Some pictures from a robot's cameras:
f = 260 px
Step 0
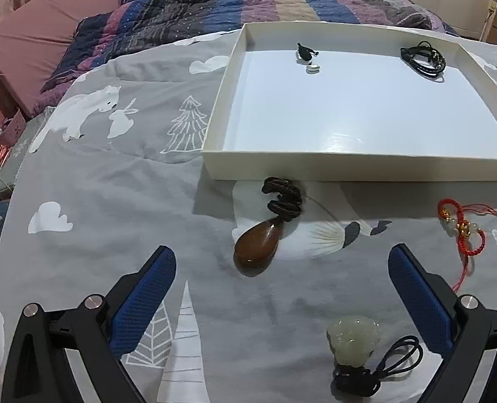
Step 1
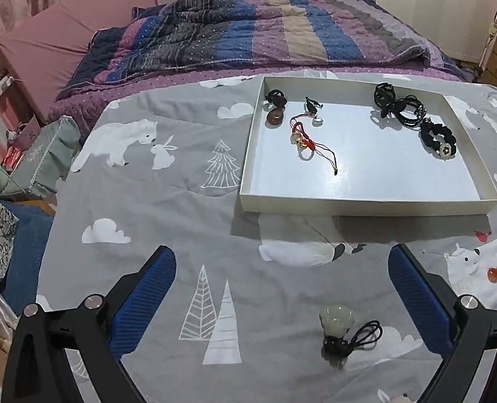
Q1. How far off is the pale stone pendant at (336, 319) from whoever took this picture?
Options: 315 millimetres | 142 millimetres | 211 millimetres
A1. 211 millimetres

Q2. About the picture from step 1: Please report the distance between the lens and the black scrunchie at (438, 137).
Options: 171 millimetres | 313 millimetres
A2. 313 millimetres

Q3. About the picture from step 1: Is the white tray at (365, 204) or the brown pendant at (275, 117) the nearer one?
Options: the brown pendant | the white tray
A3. the white tray

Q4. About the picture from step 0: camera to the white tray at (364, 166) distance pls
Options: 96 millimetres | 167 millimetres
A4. 167 millimetres

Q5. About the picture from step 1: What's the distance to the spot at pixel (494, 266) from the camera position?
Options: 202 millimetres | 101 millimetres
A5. 202 millimetres

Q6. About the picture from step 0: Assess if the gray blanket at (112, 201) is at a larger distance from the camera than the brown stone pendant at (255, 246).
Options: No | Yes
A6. Yes

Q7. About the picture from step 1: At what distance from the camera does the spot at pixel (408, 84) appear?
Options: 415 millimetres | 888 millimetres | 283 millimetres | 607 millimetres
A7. 415 millimetres

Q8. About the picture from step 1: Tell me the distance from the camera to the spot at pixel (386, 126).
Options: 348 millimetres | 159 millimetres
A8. 348 millimetres

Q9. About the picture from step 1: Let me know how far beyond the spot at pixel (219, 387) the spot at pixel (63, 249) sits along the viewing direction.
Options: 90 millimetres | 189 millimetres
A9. 90 millimetres

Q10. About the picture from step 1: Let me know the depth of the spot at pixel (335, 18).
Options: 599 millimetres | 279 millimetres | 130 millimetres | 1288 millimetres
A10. 1288 millimetres

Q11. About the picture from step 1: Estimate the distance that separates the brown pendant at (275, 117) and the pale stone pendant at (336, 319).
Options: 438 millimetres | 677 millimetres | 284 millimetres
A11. 284 millimetres

